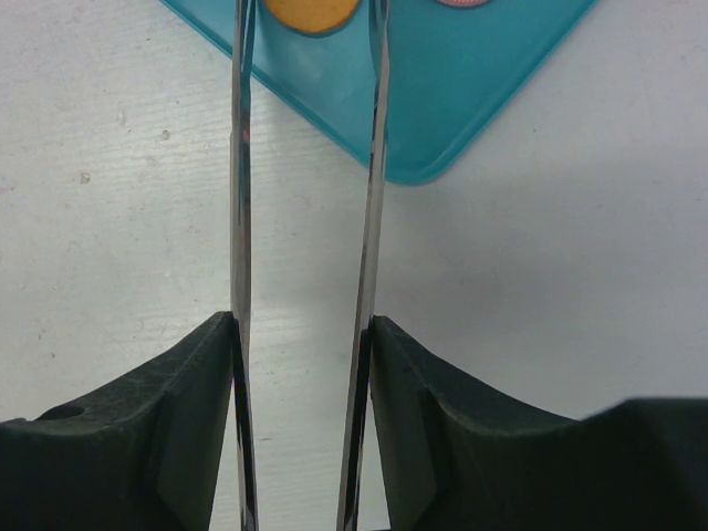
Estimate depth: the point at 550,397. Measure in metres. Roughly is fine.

0.23 metres.

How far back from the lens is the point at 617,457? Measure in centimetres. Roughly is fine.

4 centimetres.

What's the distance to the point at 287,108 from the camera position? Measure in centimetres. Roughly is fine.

21 centimetres.

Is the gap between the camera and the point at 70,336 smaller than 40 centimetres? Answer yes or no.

Yes.

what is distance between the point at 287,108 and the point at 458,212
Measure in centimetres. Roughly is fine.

9 centimetres.

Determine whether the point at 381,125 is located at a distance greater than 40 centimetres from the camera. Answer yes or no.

No.

